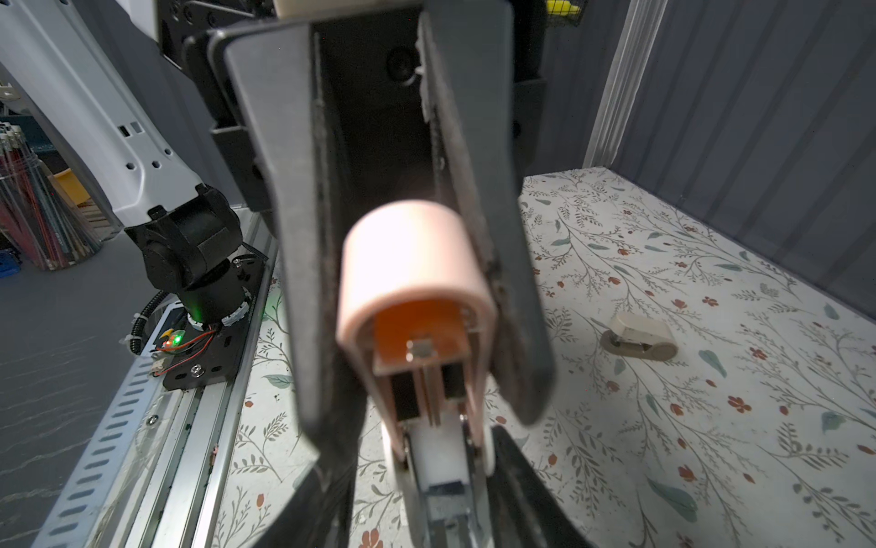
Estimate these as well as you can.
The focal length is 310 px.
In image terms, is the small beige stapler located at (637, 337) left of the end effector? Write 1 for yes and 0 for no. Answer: 0
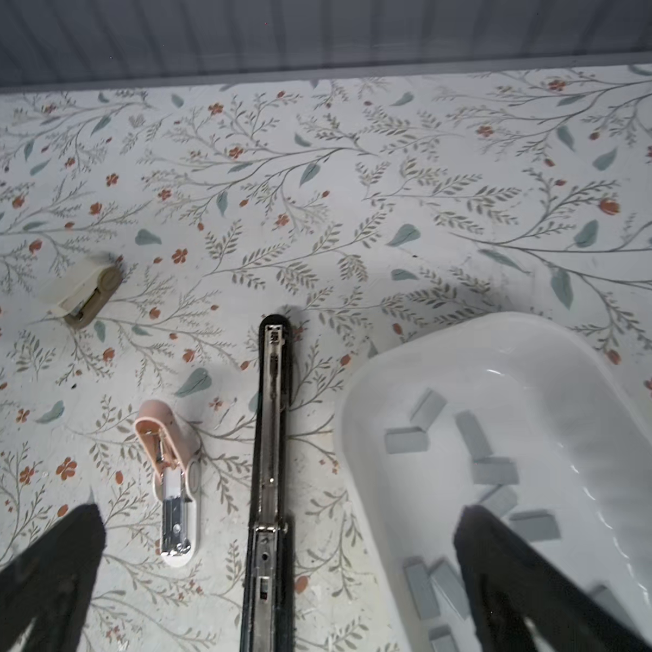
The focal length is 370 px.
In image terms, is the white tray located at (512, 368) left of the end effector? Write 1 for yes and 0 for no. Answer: 0
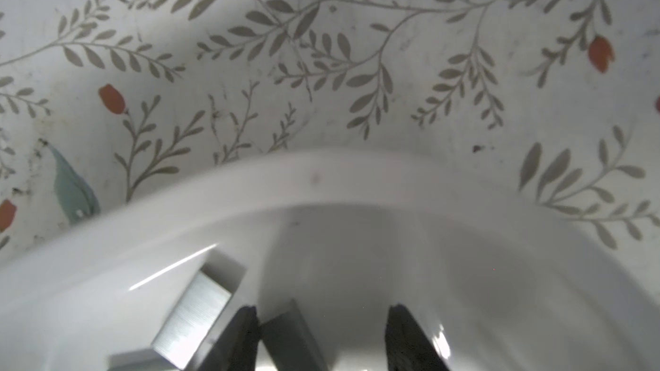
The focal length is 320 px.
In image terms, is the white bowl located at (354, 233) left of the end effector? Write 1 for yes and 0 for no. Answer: 0
